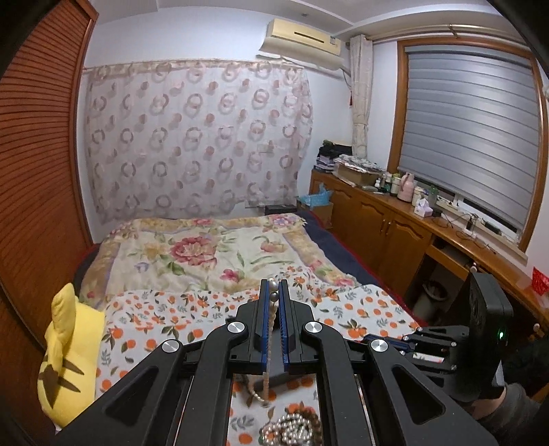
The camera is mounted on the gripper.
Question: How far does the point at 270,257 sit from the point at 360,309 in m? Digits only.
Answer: 0.70

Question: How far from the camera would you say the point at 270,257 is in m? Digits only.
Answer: 1.11

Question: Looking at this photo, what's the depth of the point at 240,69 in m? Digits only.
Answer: 1.54

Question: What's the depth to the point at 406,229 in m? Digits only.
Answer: 1.30

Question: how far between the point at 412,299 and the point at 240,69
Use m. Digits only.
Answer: 2.56

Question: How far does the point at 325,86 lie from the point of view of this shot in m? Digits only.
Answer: 1.88

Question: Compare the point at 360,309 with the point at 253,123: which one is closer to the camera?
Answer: point at 360,309

